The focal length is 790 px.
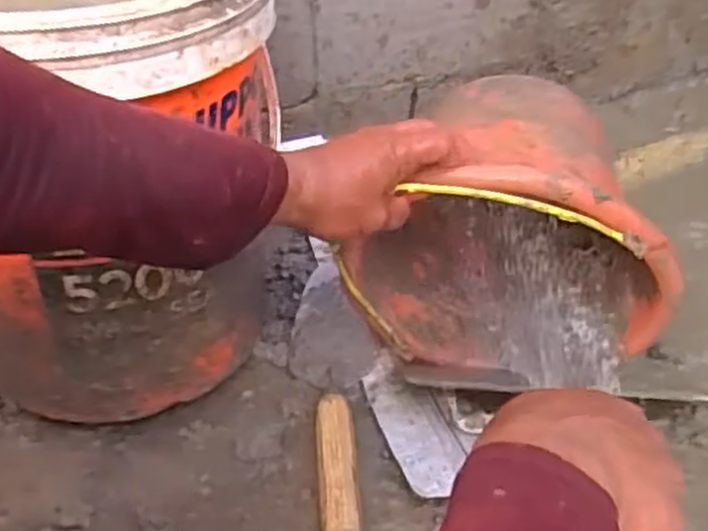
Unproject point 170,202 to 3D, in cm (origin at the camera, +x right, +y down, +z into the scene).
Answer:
(-10.0, -3.4, 43.4)

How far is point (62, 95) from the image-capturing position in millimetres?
383

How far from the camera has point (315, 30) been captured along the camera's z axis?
91.8 centimetres

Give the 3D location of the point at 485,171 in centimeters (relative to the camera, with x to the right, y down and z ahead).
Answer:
(9.8, -7.1, 58.5)

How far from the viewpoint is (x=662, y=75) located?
47.34 inches

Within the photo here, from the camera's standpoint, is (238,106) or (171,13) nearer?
(171,13)

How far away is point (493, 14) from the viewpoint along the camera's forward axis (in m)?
1.01

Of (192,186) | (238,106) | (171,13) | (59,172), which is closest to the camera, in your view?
(59,172)

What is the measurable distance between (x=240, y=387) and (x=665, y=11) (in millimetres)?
827

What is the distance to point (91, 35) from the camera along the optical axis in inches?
19.36

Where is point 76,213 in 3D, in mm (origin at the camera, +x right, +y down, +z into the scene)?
(-137, -26, 397)

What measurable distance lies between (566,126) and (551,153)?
0.146 feet

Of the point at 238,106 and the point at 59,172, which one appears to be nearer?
the point at 59,172

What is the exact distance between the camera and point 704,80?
1.24 metres

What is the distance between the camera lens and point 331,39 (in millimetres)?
935

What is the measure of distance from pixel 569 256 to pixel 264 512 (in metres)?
0.38

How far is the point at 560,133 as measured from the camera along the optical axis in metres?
0.67

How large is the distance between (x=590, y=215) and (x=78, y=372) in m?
0.44

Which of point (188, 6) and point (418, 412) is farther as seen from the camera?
point (418, 412)

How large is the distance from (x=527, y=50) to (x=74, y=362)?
72.1cm

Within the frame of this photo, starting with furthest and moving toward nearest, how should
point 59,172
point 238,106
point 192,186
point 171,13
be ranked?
point 238,106 > point 171,13 > point 192,186 > point 59,172

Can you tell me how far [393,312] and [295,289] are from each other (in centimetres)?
16.9

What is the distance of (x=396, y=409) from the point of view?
2.450ft
